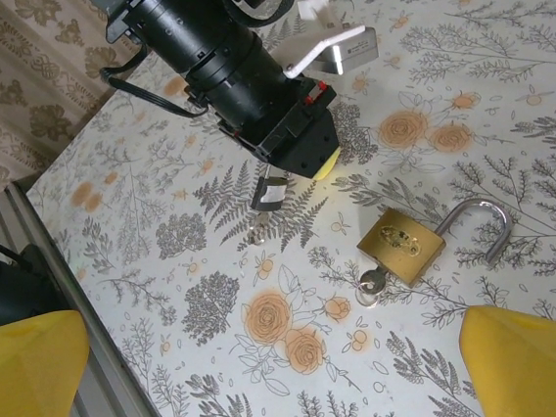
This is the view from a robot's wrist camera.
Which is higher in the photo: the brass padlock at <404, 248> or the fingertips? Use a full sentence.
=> The brass padlock at <404, 248> is higher in the photo.
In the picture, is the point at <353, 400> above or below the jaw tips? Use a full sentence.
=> The point at <353, 400> appears below the jaw tips in the picture.
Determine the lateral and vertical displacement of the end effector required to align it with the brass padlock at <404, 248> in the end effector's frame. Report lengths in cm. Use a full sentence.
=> To line the gripper up with the brass padlock at <404, 248> in its own frame, it should move 9.2cm to the right and 7.9cm down.
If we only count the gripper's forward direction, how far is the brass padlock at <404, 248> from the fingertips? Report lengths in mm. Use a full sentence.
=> For the fingertips to be even with the brass padlock at <404, 248>, the arm must advance 146mm.
